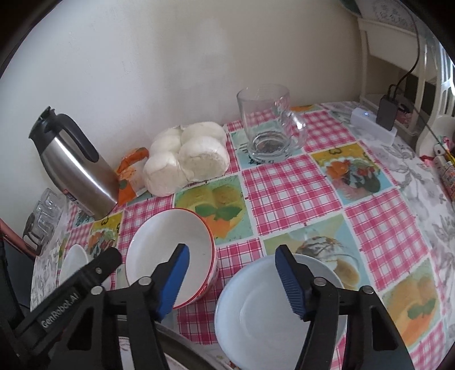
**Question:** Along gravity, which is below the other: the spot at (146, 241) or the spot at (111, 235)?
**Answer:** The spot at (111, 235) is lower.

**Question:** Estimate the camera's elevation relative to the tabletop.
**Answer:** It's 20.8 centimeters up.

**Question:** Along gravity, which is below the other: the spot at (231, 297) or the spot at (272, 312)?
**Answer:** The spot at (272, 312) is lower.

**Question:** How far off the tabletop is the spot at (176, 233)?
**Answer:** It's 3.7 centimeters up.

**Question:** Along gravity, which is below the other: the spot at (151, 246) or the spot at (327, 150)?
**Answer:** The spot at (327, 150) is lower.

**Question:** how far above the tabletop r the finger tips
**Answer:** The tips are 8.5 centimeters up.

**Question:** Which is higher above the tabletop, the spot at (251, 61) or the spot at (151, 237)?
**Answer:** It's the spot at (251, 61).

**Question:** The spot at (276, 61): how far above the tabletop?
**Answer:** Its height is 11.9 centimeters.

